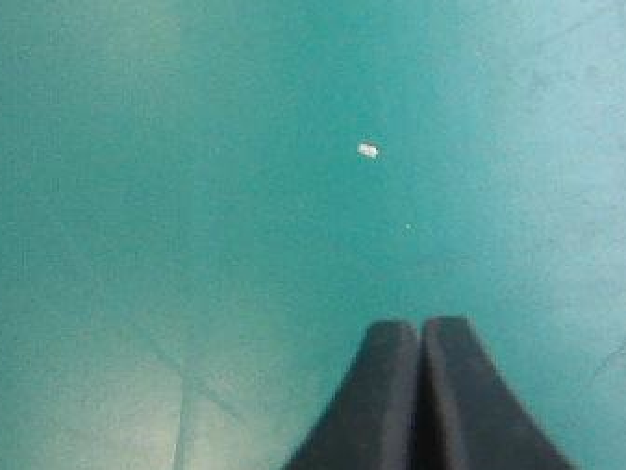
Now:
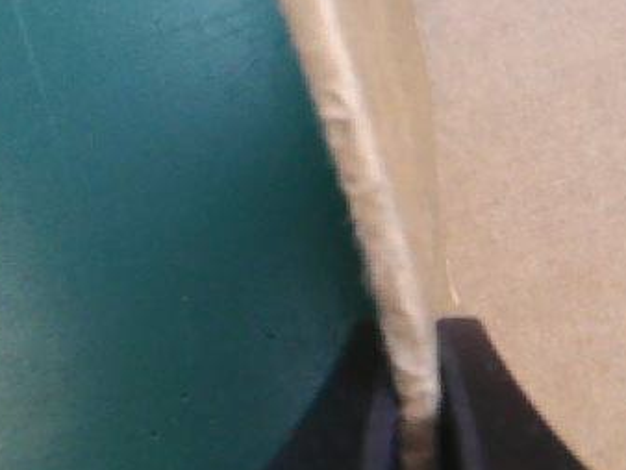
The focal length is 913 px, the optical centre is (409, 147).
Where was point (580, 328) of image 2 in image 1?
out of view
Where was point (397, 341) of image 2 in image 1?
moved
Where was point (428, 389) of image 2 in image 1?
moved
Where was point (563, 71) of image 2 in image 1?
out of view
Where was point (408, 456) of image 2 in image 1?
on the gripper
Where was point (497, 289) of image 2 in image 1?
out of view
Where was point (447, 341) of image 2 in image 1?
on the gripper
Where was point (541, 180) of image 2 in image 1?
out of view
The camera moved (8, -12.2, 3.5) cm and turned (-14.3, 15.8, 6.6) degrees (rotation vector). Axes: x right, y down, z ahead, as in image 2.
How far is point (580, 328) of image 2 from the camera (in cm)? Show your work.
In image 1: out of view, so can't triangulate
Estimated depth: about 25.7 cm
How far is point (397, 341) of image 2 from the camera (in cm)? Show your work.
In image 1: it moved, so can't triangulate
Estimated depth: about 9.7 cm
